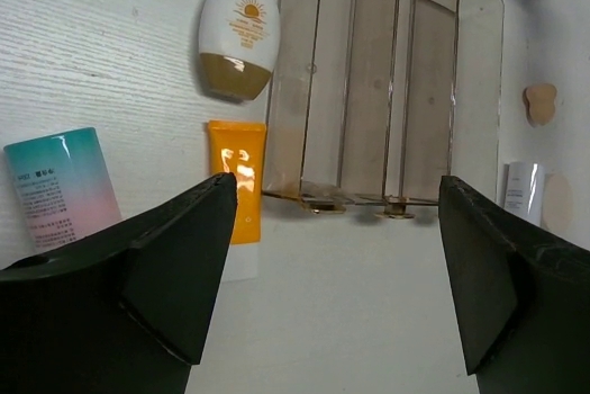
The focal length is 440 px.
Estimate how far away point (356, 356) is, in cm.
40.5
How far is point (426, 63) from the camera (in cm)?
47.9
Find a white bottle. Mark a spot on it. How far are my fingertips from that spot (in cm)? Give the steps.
Where the fingertips would meet: pixel (335, 184), depth ≈ 14.9 cm
White bottle: pixel (241, 15), depth ≈ 31.9 cm
Ahead = object depth - fingertip depth = 31.9 - 14.9 = 17.0 cm
Right of the fingertips ≈ -7.4 cm
Down from the fingertips ≈ -10.3 cm
Distance = sqrt(ahead^2 + right^2 + down^2) = sqrt(17.0^2 + (-7.4)^2 + (-10.3)^2) = 21.2 cm
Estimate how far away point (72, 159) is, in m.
0.235
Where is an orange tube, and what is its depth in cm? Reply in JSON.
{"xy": [236, 142], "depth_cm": 32.7}
